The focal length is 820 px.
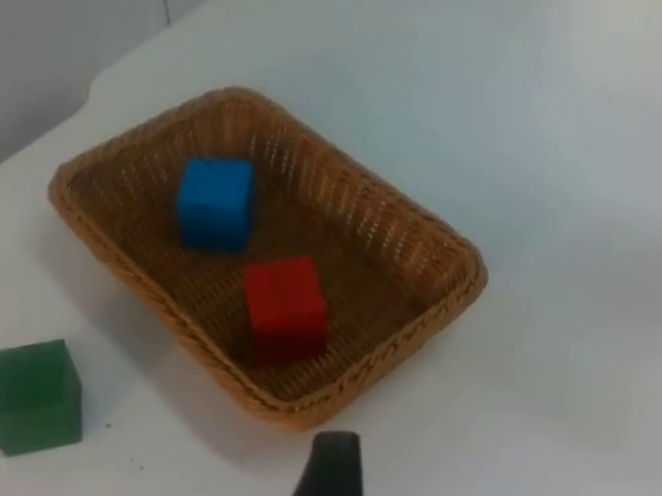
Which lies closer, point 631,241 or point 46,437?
point 46,437

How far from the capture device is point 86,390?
1.849ft

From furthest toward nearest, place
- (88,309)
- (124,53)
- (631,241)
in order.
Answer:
(124,53) > (631,241) > (88,309)

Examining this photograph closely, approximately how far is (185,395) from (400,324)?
15.9 cm

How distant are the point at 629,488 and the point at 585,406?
60mm

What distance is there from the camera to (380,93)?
0.793 meters

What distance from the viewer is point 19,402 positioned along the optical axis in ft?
1.637

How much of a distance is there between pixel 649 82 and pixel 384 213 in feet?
1.157

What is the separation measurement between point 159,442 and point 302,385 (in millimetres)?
100

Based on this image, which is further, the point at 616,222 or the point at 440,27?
the point at 440,27

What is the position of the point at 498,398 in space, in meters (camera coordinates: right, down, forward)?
(0.113, 0.102, 0.558)

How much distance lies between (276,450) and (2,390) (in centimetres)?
17.4

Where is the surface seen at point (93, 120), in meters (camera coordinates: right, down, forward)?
(-0.220, -0.119, 0.767)

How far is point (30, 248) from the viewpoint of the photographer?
65.6 centimetres

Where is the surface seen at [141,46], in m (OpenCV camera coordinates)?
(-0.194, -0.207, 0.849)

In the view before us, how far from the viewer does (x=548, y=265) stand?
640 mm

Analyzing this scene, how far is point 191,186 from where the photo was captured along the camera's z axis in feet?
1.999

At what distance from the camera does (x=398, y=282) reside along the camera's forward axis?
61.1cm

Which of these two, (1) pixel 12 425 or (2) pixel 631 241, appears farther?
(2) pixel 631 241

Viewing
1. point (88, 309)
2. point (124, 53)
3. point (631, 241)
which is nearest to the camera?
point (88, 309)

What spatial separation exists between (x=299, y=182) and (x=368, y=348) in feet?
0.529

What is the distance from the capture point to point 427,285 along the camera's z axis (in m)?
0.594

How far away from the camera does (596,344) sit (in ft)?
1.931
